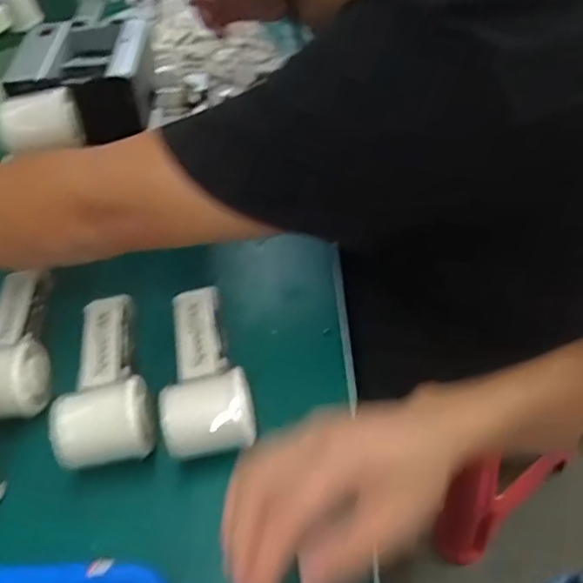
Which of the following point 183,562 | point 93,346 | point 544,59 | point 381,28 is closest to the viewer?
point 381,28

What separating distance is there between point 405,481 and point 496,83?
0.244 meters

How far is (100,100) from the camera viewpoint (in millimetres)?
532

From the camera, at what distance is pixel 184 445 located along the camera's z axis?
15.83 inches

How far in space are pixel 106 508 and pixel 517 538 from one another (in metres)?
0.853

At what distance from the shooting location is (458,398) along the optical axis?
35.4 centimetres

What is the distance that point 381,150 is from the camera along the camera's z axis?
16.17 inches

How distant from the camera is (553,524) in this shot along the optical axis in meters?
1.009

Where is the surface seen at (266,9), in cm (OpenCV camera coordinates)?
(-2.9, -32.6, 66.5)

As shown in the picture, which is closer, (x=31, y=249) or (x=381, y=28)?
(x=381, y=28)

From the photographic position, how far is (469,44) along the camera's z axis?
1.091 ft

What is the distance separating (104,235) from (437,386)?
254mm

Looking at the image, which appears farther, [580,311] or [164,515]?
[580,311]

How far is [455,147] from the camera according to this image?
40.5 cm

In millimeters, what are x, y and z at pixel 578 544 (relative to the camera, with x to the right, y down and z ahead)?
(492, 434, 990)

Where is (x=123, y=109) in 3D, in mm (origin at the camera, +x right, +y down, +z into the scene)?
(-158, -171, 541)

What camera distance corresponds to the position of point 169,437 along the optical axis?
1.327 feet

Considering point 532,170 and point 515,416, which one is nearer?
point 515,416

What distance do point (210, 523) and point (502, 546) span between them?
0.801 metres

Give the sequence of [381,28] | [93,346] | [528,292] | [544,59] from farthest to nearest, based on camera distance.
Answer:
[528,292] > [93,346] > [544,59] > [381,28]

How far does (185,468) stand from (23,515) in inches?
4.72

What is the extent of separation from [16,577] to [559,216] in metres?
0.476

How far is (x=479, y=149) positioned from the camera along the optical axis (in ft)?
1.338
